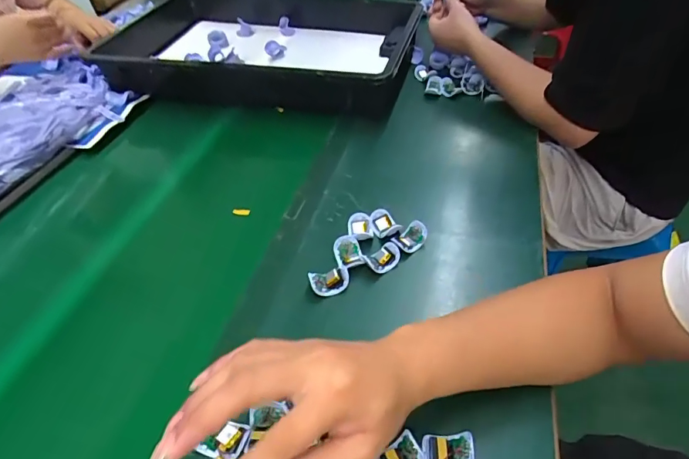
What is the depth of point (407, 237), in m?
0.529
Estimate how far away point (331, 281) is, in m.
0.488
